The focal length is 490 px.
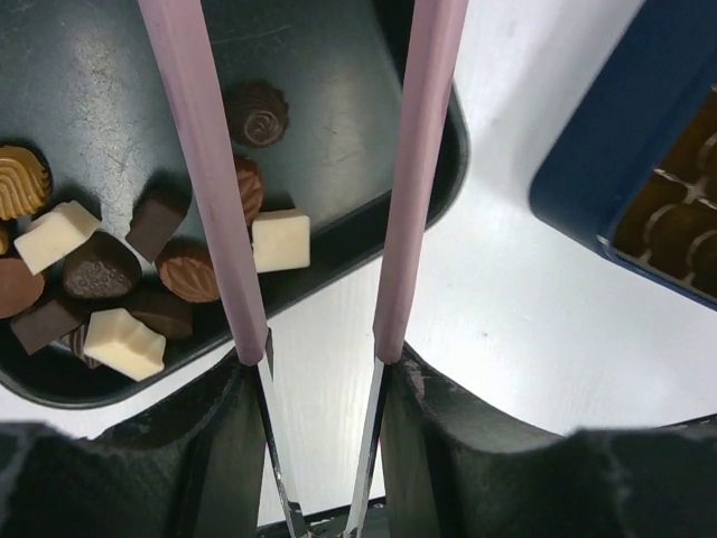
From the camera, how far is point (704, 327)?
0.401 m

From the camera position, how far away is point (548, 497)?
0.133 feet

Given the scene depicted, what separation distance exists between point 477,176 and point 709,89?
103 mm

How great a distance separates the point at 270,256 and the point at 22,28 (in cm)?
13.0

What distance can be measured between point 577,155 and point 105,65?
224 mm

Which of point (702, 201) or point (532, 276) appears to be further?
point (532, 276)

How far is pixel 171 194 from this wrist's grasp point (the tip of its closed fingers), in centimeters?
10.8

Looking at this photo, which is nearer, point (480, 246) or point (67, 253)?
point (67, 253)

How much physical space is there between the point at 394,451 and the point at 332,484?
27.7 centimetres

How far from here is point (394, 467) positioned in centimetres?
10.1

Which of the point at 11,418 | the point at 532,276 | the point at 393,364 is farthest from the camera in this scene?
the point at 532,276

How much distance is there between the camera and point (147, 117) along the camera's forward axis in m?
0.197

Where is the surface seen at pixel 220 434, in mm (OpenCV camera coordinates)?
(-21, 25, 71)

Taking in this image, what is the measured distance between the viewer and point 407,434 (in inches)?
3.38

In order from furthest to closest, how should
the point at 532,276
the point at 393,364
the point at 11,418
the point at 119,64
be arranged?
the point at 532,276, the point at 11,418, the point at 119,64, the point at 393,364

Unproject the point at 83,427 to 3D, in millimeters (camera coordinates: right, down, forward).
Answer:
(-154, 89, 260)

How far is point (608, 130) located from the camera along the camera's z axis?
0.242 m

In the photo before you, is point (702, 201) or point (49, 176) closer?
point (49, 176)

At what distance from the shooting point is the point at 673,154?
256 mm

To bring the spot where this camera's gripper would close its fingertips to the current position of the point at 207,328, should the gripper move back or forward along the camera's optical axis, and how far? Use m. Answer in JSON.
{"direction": "forward", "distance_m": 0.085}

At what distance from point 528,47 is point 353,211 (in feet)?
0.380

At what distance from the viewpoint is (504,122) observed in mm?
255

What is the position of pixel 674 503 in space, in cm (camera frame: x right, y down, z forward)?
(2.0, 1.5, 3.2)

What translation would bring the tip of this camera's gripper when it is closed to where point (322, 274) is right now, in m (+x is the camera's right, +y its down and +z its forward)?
(-0.007, -0.017, 0.088)

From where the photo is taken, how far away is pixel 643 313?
36.8cm

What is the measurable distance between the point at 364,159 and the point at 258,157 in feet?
0.171

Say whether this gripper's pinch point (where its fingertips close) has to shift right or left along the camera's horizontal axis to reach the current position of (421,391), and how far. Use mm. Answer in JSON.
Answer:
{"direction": "right", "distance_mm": 23}
